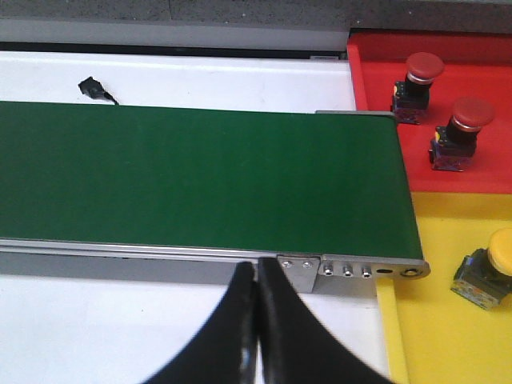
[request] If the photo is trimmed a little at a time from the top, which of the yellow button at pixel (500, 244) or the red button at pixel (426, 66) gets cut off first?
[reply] The red button.
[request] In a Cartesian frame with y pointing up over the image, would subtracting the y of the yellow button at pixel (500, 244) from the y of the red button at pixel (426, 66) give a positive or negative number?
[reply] Positive.
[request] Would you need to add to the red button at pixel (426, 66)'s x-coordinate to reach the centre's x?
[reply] No.
